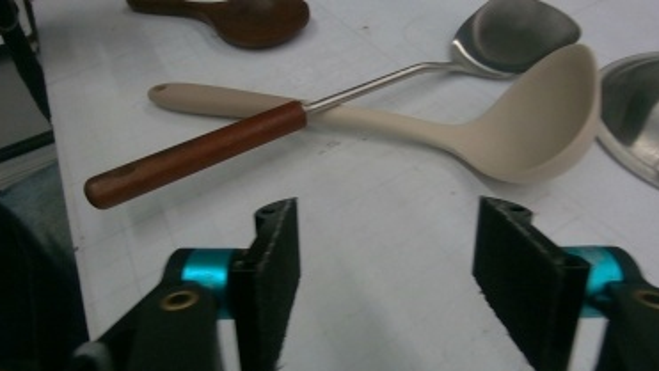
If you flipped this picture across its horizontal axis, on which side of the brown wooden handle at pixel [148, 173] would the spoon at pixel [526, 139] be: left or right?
Right
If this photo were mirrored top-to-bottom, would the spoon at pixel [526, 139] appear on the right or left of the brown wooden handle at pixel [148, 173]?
Right
